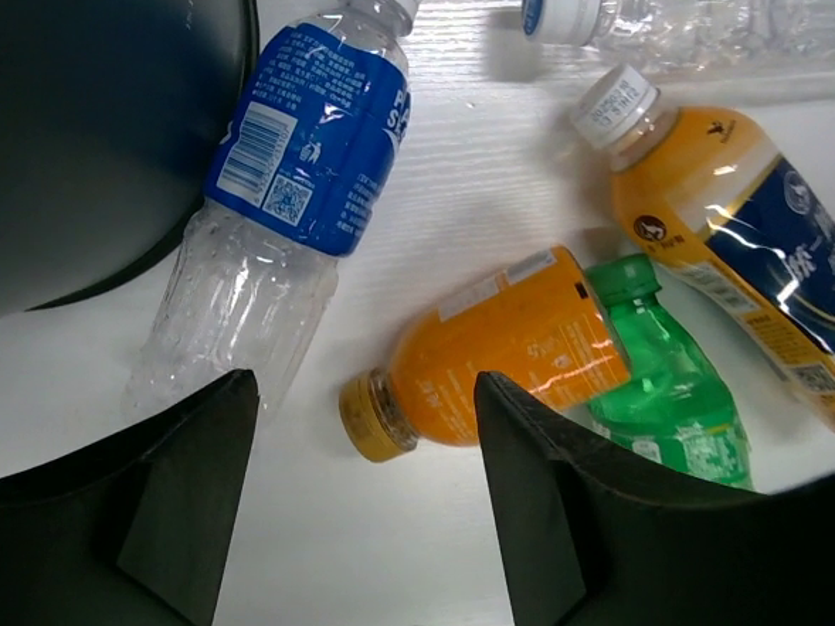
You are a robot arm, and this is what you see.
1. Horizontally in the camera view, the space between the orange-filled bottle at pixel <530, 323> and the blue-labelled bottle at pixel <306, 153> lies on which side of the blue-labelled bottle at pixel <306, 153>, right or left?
right
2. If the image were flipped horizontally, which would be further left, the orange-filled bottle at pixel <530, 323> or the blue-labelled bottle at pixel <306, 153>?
the orange-filled bottle
